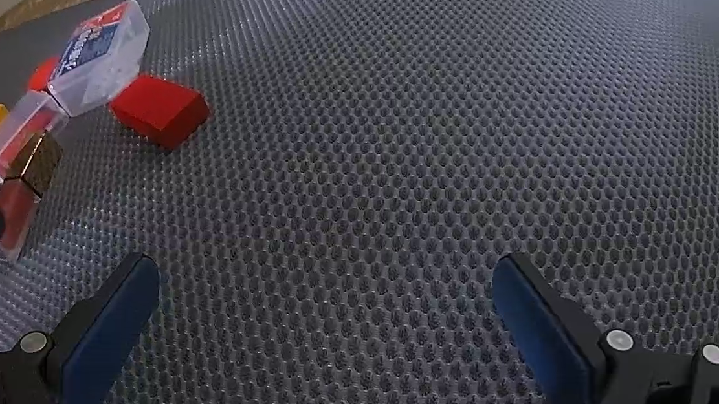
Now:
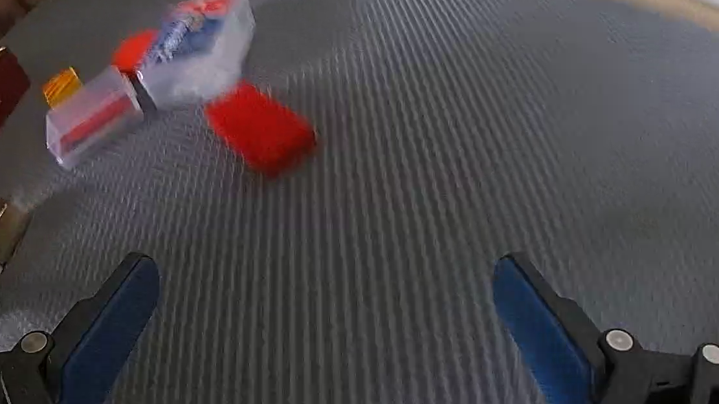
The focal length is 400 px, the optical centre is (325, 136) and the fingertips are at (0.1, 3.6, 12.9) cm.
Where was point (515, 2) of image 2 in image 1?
out of view
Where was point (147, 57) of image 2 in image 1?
[56, 71]
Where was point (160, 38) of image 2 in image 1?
[65, 53]
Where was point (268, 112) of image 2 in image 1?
[165, 92]
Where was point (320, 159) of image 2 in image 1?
[213, 122]
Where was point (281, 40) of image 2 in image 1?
[173, 36]
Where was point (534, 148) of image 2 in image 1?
[421, 79]
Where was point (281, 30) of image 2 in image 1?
[172, 28]
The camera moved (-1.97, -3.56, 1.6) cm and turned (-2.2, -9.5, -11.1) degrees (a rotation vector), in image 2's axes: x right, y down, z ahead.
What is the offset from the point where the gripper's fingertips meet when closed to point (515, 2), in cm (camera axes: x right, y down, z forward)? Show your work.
In image 1: out of view, so can't triangulate
Estimated depth ≈ 26.2 cm
Right of the camera ≈ 14.2 cm
Down from the camera ≈ -10.0 cm
Offset = (right, down, depth) - fingertips = (14.2, -10.0, 26.2) - (0.1, 3.6, 12.9) = (14.1, -13.6, 13.3) cm
Would closing now pinch that exact spot? no
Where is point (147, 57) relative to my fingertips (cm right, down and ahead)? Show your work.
In image 1: (56, 71)
Lens distortion: too large to triangulate
Estimated depth ≈ 23.8 cm
Right of the camera ≈ -11.5 cm
Down from the camera ≈ -5.2 cm
Offset = (right, down, depth) - fingertips = (-11.5, -5.2, 23.8) - (0.1, 3.6, 12.9) = (-11.6, -8.8, 10.9) cm
Would closing now pinch that exact spot? no
